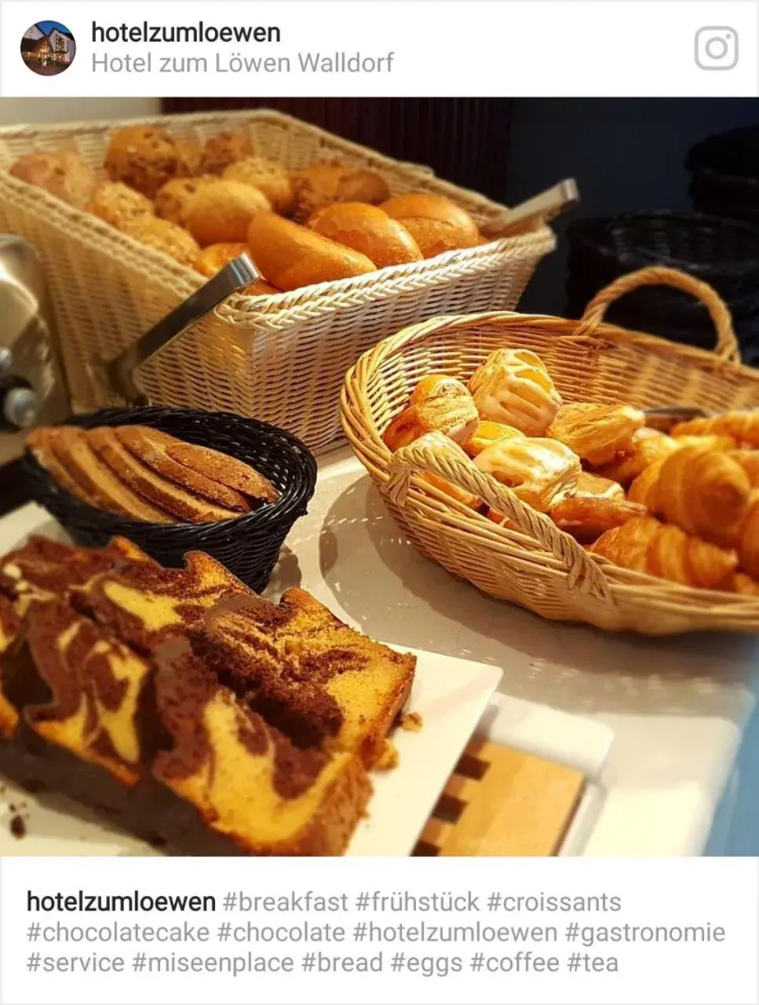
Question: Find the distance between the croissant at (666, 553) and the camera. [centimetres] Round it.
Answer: About 96 centimetres.

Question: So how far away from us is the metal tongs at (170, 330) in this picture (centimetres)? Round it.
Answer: About 109 centimetres.

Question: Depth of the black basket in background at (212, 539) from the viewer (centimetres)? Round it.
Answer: About 96 centimetres.

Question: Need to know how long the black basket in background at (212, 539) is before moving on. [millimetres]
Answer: About 204 millimetres.

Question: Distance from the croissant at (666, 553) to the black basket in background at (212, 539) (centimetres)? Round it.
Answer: About 32 centimetres.

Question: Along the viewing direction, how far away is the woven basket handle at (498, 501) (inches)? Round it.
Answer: About 36 inches.

